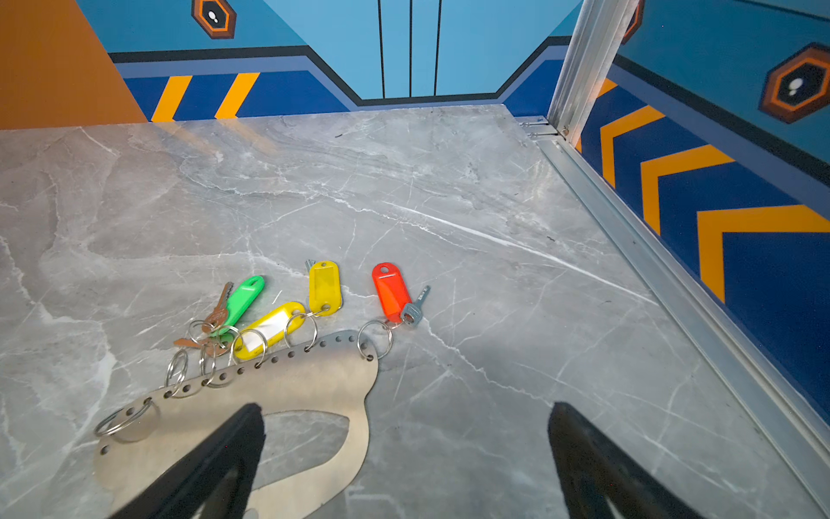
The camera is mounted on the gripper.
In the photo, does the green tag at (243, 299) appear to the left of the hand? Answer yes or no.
yes

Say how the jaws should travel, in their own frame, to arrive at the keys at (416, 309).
1.0cm right; 3.9cm down; 10.3cm forward

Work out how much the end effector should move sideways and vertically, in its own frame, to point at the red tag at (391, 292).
0.8cm left; 3.3cm down

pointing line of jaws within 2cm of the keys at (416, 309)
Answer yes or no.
no

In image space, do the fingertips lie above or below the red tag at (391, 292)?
below

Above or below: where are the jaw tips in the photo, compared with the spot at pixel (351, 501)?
above

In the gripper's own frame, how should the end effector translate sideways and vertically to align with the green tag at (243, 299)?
11.4cm left; 3.6cm down

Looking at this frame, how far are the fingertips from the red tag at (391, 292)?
about 11.9cm

